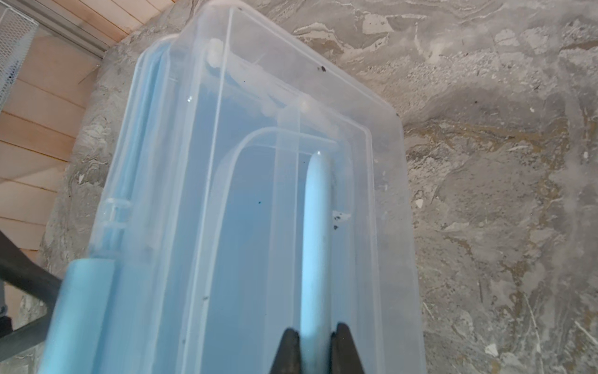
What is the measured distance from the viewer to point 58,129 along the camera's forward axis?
726mm

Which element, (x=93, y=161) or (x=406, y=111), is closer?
(x=406, y=111)

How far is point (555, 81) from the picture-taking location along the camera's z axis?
0.18 m

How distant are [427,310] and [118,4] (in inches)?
30.41

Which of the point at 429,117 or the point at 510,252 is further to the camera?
the point at 429,117

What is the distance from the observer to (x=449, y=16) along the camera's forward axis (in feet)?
0.77

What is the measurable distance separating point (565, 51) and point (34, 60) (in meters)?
0.92

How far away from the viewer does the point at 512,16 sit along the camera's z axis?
20.8 centimetres

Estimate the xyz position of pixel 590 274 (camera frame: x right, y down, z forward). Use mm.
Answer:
(146, 41, 157)

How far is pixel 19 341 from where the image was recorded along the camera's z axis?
15.2cm

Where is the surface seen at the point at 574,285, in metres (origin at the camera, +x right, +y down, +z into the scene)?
(0.140, 0.046, 0.159)

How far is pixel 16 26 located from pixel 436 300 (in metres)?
0.79

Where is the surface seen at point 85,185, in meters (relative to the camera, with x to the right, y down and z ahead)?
(-0.384, -0.004, 0.578)

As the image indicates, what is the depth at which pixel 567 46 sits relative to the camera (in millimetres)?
185

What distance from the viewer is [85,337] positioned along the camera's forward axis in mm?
116

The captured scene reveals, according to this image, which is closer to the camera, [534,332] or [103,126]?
[534,332]

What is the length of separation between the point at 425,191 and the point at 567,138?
8.3cm

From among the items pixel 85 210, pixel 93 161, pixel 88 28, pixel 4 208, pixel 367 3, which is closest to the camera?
pixel 367 3

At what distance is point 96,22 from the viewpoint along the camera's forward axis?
705mm

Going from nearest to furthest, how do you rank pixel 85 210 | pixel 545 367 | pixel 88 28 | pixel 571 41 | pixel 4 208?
pixel 545 367 → pixel 571 41 → pixel 85 210 → pixel 4 208 → pixel 88 28

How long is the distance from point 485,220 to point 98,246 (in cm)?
20.1

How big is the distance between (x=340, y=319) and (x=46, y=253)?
2.142ft

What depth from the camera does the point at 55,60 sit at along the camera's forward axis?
28.41 inches
